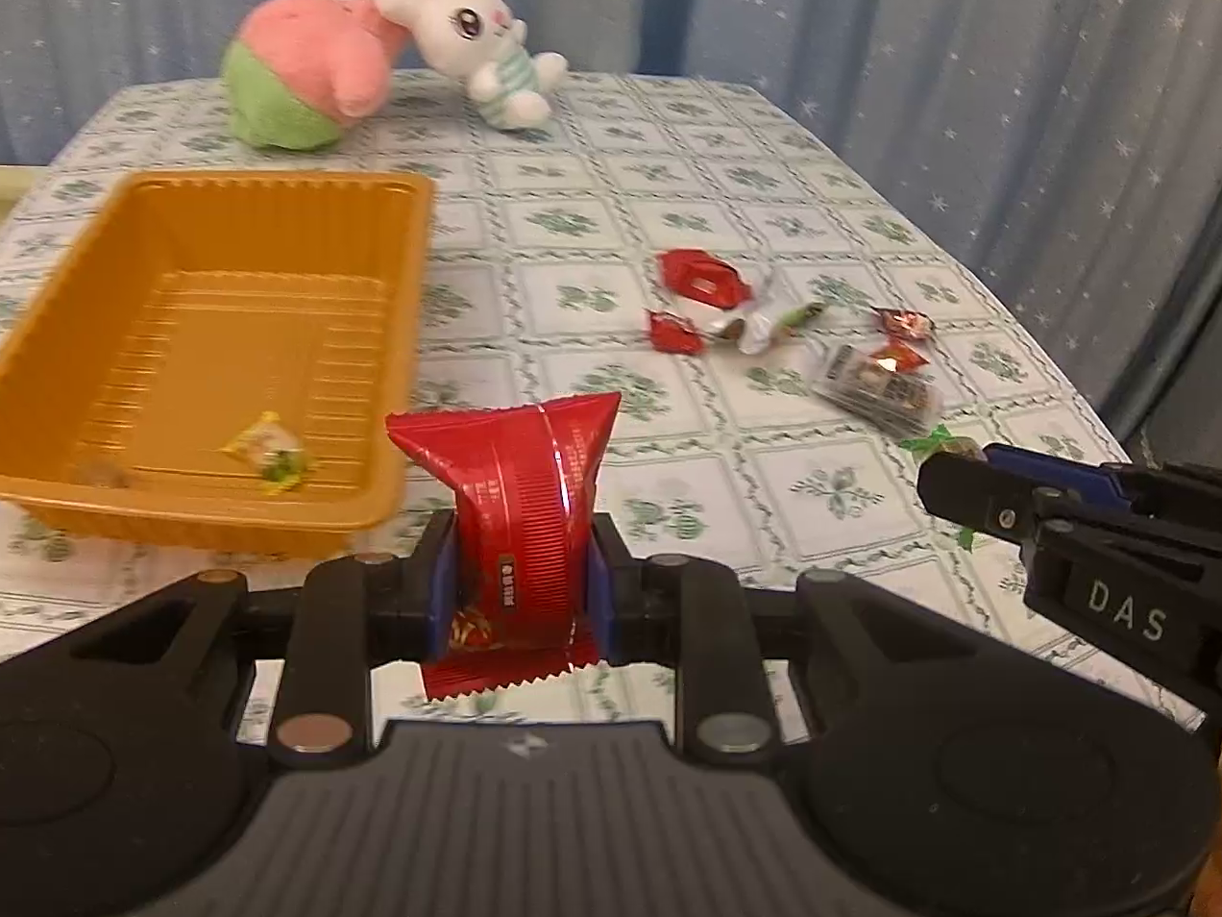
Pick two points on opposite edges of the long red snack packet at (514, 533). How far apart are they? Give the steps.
Physical size ≈ 5.5 cm
Opposite edges: (502, 409), (530, 678)
Apparent size = √((530 − 502)² + (678 − 409)²) = 270 px
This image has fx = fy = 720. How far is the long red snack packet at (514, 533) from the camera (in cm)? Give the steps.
Depth = focal length × physical size ÷ apparent size = 720 × 5.5 ÷ 270 = 14.7 cm
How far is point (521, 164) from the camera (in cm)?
59.6
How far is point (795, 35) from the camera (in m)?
0.836
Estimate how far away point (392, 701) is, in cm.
24.8
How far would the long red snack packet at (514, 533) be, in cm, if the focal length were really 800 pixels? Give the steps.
Depth = focal length × physical size ÷ apparent size = 800 × 5.5 ÷ 270 = 16.3 cm
